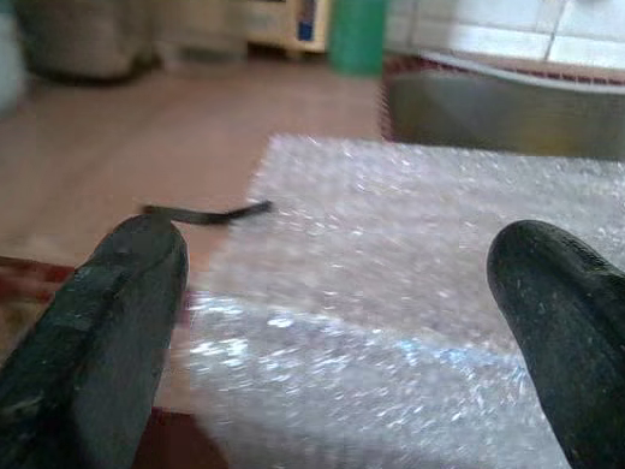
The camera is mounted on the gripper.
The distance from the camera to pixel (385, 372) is 0.199 m.
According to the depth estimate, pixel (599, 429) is 0.070 m from the camera.
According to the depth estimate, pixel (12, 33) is 0.341 m from the camera.
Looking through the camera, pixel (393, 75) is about 0.584 m away.
